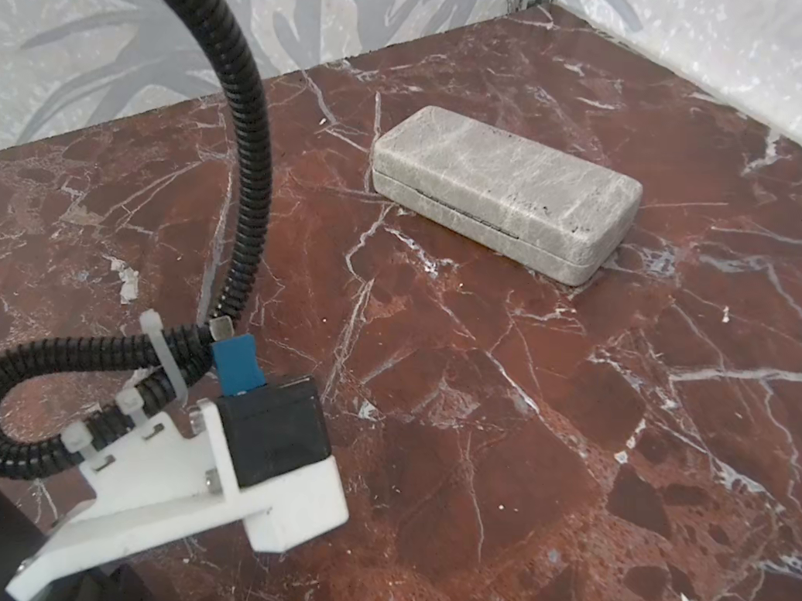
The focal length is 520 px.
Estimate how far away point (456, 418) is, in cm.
26.2
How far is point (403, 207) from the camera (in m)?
0.366
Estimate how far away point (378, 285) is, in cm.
32.2
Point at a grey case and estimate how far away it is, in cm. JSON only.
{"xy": [526, 199], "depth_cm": 30.3}
